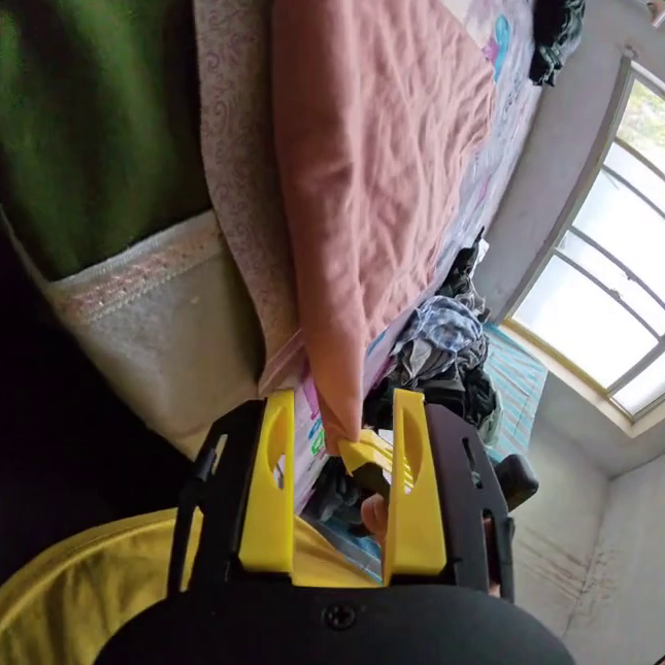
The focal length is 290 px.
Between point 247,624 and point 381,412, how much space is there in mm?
793

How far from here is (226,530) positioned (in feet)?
0.191

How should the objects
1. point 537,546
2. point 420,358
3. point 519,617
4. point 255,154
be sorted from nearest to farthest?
1. point 519,617
2. point 255,154
3. point 420,358
4. point 537,546

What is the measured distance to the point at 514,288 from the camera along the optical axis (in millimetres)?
1937

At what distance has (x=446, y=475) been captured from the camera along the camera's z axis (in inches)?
2.93

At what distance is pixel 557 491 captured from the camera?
1822 mm

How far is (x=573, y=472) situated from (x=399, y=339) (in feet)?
8.926

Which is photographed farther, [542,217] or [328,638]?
[542,217]

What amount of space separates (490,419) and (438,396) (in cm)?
38.4

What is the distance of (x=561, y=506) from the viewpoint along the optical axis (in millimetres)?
1732

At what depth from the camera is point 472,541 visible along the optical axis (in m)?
0.055

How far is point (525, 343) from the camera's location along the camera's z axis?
2.143 meters

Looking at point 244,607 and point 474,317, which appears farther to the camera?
point 474,317

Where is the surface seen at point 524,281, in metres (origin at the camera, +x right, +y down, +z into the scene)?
(1.391, -0.431, 1.871)

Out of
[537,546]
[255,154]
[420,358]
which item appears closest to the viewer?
[255,154]

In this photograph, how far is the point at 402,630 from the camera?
0.032 meters

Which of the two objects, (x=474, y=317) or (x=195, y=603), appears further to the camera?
(x=474, y=317)

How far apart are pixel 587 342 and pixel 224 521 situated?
2834 millimetres

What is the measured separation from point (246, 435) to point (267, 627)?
62 millimetres

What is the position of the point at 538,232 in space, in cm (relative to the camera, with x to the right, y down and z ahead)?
(136.4, -74.1, 164.0)

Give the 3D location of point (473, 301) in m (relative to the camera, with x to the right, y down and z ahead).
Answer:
(0.523, -0.132, 1.019)

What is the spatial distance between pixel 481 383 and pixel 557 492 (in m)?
1.970

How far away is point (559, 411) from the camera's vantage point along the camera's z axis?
2056mm
